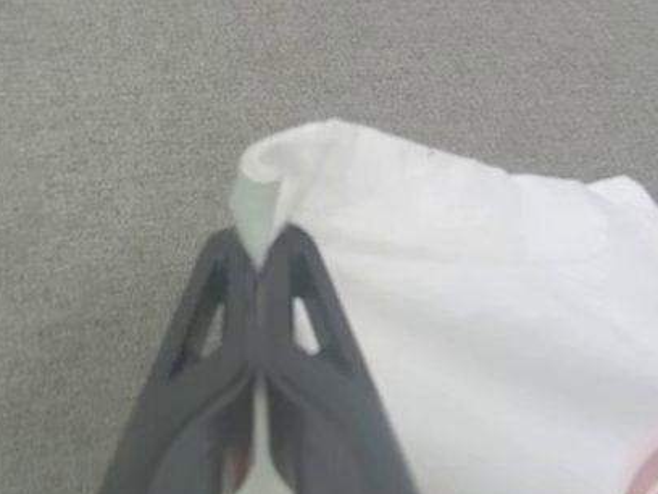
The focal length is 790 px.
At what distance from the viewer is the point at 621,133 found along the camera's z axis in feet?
1.10

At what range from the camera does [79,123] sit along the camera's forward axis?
0.25m

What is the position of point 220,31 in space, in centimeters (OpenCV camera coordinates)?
(-4.1, -8.2, 29.4)

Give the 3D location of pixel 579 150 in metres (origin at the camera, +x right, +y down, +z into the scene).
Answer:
(0.101, -0.039, 0.322)

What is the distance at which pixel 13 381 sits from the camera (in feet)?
0.69

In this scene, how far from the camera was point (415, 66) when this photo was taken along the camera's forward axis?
1.041ft

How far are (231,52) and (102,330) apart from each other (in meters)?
0.12

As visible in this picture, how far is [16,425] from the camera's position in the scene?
207 mm

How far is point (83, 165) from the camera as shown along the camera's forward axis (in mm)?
248

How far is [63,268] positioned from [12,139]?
48 millimetres

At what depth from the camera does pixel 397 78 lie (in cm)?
31.1

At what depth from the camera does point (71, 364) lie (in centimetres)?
21.8

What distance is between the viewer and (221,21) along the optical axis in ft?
0.98

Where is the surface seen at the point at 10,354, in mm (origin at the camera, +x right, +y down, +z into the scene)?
(-87, 29, 214)

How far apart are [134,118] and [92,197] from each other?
35 millimetres

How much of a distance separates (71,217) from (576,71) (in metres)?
0.23
